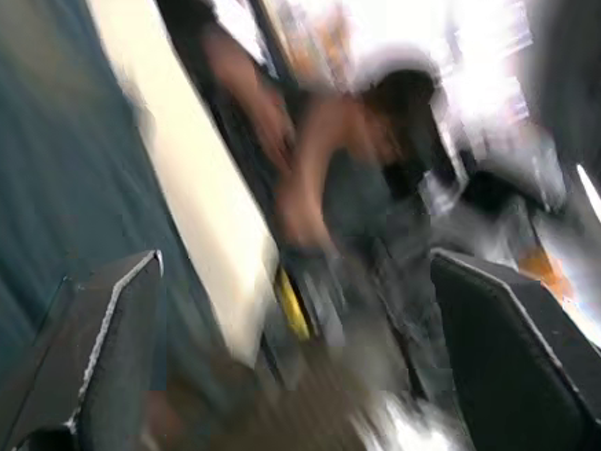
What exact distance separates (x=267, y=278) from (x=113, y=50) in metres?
0.290

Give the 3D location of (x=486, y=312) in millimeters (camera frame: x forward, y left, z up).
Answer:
(83, -27, -13)

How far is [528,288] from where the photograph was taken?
0.269 ft

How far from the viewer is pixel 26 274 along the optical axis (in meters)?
0.259

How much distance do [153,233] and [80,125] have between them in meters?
0.098

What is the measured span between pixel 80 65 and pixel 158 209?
0.422 ft

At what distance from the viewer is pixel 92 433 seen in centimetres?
6.2

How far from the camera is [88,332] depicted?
2.69 inches

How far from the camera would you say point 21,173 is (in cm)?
28.8

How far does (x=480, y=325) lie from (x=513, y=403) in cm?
1.4

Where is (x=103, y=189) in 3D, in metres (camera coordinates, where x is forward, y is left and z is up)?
(0.372, 0.137, 0.026)

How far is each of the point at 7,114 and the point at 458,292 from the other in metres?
0.291

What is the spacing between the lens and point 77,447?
5.8 cm

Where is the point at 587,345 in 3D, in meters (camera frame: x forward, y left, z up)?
(0.071, -0.036, -0.015)

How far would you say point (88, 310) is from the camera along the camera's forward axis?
0.239ft

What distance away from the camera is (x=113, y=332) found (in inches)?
2.79

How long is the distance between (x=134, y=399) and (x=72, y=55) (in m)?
0.394

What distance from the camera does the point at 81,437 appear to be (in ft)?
0.192
